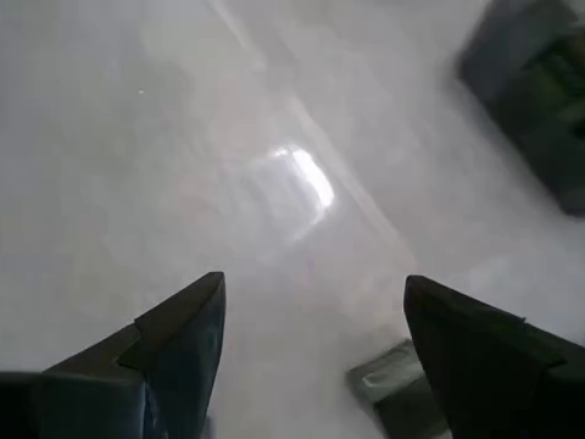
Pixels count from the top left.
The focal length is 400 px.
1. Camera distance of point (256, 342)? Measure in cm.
29.4cm
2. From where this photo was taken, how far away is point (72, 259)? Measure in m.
0.297m
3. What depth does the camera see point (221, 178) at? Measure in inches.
12.4in
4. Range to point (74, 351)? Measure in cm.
28.5cm
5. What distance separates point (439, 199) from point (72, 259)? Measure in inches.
11.6in
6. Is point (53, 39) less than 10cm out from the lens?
No
